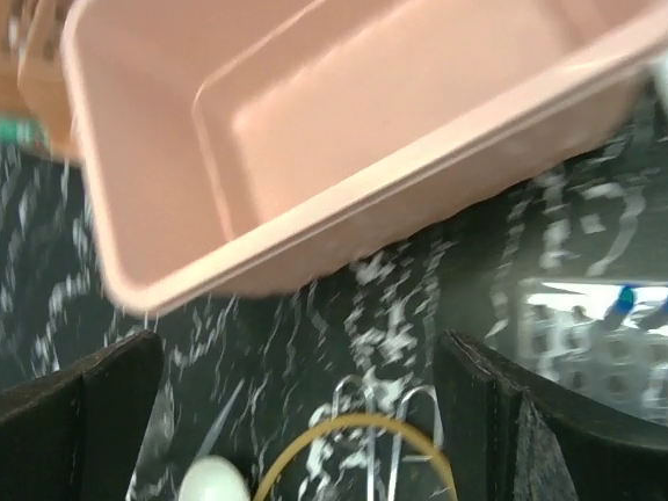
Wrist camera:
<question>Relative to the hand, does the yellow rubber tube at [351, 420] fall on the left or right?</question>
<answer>right</answer>
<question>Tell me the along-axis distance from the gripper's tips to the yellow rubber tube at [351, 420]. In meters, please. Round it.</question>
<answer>0.06 m</answer>
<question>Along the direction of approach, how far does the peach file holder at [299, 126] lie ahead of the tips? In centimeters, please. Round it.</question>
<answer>26 cm</answer>
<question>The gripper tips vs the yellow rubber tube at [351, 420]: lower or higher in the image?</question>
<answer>higher</answer>
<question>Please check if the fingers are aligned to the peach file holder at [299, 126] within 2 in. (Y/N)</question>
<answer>N</answer>
